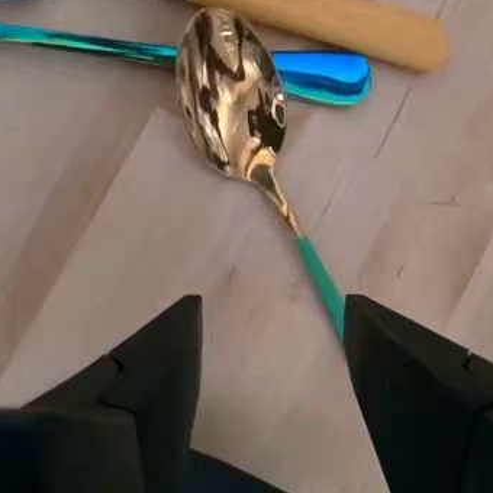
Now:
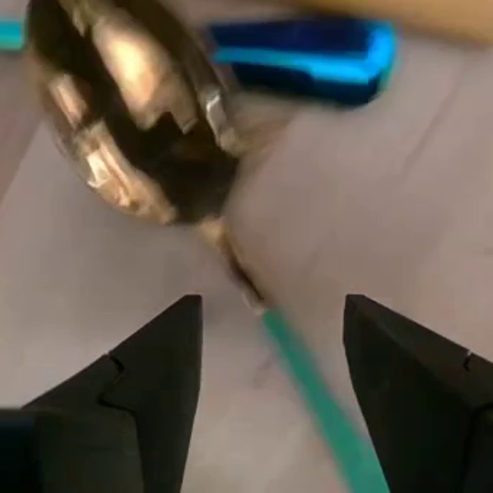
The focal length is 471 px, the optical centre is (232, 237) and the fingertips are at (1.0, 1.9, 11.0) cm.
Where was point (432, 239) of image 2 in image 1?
[397, 193]
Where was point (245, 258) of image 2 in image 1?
[287, 203]
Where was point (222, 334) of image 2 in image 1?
[268, 259]
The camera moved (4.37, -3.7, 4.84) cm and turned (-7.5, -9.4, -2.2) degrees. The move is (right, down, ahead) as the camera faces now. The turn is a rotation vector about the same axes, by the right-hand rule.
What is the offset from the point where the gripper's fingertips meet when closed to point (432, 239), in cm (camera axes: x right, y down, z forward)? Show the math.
Match in image 1: (397, 193)
Lens distortion: small
Corrected for the turn = (397, 193) rotated by (7.5, 9.4, 2.2) degrees = (498, 132)
Parallax in y = 132 - 239 = -107 px
Pixels from centre = 132 - 237 = -105 px
Depth = (focal length * move down - pixels from centre * move ahead) / parallax = (471 * (-3.7) - (-105) * 4.84) / (-107) = (-1742.7 - (-508.2)) / (-107) = -1234.5 / (-107) = 11.5 cm
Right of the camera = (x - centre x) * depth / focal length = (432 - 232) * 11.5 / 471 = 4.9 cm
Down from the camera = (y - centre y) * depth / focal length = (239 - 237) * 11.5 / 471 = 0.0 cm
From the fingertips = (right, down, depth) - fingertips = (4.9, 0.0, 11.5) - (1.0, 1.9, 11.0) = (3.9, -1.9, 0.5) cm
Would closing now pinch that exact spot? maybe
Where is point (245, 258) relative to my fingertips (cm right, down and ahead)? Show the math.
Match in image 1: (287, 203)
Lens distortion: small
Corrected for the turn = (287, 203) rotated by (7.5, 9.4, 2.2) degrees = (372, 141)
Parallax in x = 372 - 245 = 127 px
Pixels from centre = 372 - 232 = 140 px
Depth = (focal length * move right - pixels from centre * move ahead) / parallax = (471 * 4.37 - 140 * 4.84) / 127 = (2058.27 - 677.6) / 127 = 1380.67 / 127 = 10.9 cm
Right of the camera = (x - centre x) * depth / focal length = (245 - 232) * 10.9 / 471 = 0.3 cm
Down from the camera = (y - centre y) * depth / focal length = (258 - 237) * 10.9 / 471 = 0.5 cm
From the fingertips = (right, down, depth) - fingertips = (0.3, 0.5, 10.9) - (1.0, 1.9, 11.0) = (-0.7, -1.4, -0.1) cm
Would closing now pinch that exact spot? maybe
